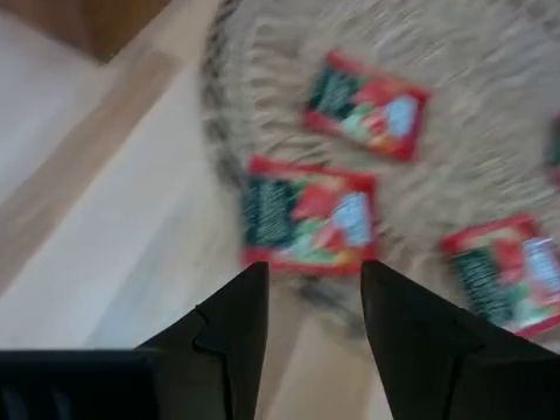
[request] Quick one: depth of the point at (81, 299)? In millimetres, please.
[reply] Depth: 170mm.
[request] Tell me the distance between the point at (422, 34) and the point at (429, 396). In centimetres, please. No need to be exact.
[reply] About 29cm.
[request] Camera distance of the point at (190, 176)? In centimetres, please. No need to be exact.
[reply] Close to 21cm.
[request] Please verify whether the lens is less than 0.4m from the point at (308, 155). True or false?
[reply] true
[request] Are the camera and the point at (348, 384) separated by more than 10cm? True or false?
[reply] true
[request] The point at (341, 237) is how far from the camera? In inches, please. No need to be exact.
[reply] Roughly 8in.
